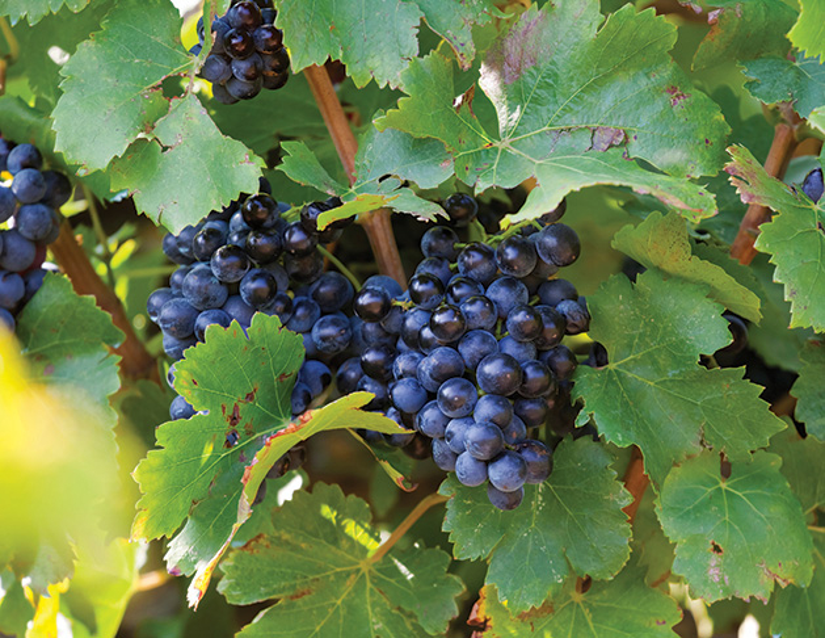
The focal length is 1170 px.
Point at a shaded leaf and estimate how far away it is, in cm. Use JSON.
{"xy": [668, 376], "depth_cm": 46.2}
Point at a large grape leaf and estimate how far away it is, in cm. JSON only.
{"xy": [209, 449], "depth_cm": 45.5}
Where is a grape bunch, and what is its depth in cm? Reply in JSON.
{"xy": [475, 349], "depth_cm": 44.0}
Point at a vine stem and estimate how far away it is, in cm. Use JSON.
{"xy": [346, 156], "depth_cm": 50.2}
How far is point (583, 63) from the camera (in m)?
0.456
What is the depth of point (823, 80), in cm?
47.8
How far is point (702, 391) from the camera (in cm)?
45.9
